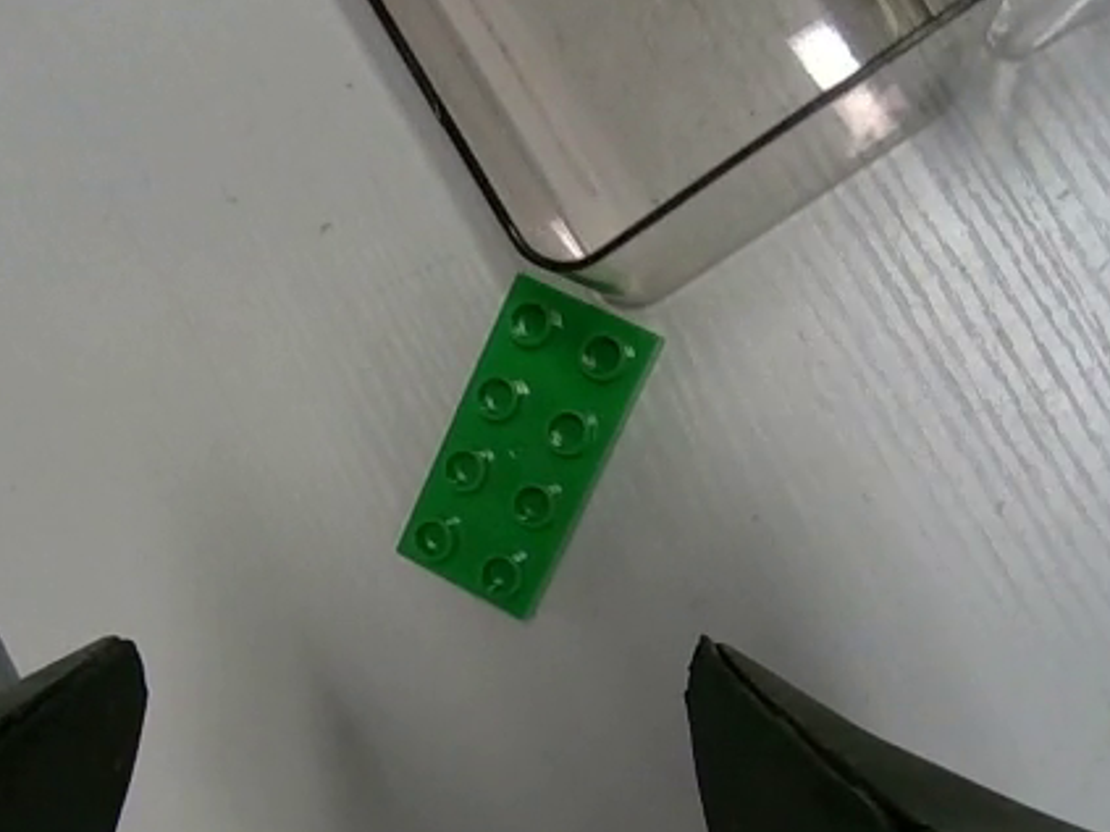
Q: Does the square green brick measure less than 50 mm from side to side?
A: Yes
B: No
A: A
Q: How long is the square green brick from one end to the other?
A: 221 mm
B: 33 mm
C: 117 mm
D: 62 mm
A: D
Q: Estimate the camera's range to the container near (652, 77).
A: 199 mm
B: 390 mm
C: 102 mm
A: A
Q: So how far is the container near (652, 77) from the square green brick near (565, 366)?
A: 109 mm
B: 384 mm
C: 58 mm
D: 205 mm
A: C
